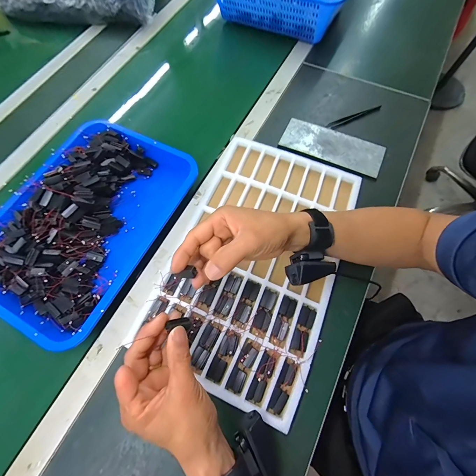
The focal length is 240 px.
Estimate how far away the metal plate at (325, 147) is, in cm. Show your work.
Edge pixels: (284, 130), (381, 164)
True span ≈ 20.6 cm
Span in pixels = sqrt((381 - 284)^2 + (164 - 130)^2) = 103 px
Distance = focal length * true span / span in pixels = 240 * 20.6 / 103 = 48.0 cm
